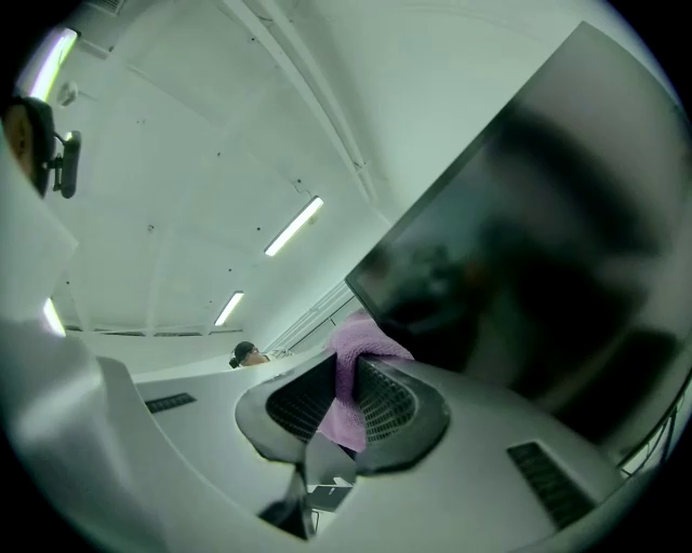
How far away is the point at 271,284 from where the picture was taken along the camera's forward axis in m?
4.043

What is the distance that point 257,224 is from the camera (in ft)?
8.418

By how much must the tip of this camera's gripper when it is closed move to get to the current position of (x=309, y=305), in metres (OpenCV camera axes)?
(-0.830, 0.731, 3.662)

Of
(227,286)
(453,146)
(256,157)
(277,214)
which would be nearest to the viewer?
(453,146)

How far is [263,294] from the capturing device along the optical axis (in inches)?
163.63

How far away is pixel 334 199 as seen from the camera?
3081mm

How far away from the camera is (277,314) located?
4.081 m

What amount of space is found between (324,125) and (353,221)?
7.459 feet

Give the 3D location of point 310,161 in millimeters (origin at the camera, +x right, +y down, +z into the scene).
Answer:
(-527, -1700, 2205)

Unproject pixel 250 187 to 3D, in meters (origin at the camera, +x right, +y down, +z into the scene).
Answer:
(-1.356, -1.212, 1.996)

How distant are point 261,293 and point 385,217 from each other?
356.7cm

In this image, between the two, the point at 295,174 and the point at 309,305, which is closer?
the point at 295,174

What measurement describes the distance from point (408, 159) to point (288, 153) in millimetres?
1596

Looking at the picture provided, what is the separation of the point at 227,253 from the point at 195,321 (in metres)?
2.436

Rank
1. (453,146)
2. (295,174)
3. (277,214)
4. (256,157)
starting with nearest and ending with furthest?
(453,146), (256,157), (295,174), (277,214)

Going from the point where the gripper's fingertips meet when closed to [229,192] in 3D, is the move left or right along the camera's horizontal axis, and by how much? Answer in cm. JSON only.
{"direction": "left", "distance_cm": 158.8}

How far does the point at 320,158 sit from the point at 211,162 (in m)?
1.552

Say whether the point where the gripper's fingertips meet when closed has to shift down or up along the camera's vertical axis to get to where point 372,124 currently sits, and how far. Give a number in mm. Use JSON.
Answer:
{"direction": "up", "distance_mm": 1812}

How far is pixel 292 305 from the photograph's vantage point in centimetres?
392.5

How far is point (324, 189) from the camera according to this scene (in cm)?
277.8

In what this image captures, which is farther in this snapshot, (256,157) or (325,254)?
(325,254)

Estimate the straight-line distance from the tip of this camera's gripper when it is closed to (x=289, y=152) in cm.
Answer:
261.5

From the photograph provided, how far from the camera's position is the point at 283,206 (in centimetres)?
261.7

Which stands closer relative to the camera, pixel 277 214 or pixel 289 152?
pixel 289 152

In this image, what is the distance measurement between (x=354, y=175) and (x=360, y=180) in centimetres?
18.7

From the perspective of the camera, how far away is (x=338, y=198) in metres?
3.117

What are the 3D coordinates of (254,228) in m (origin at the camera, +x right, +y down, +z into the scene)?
(-1.575, -0.760, 2.587)
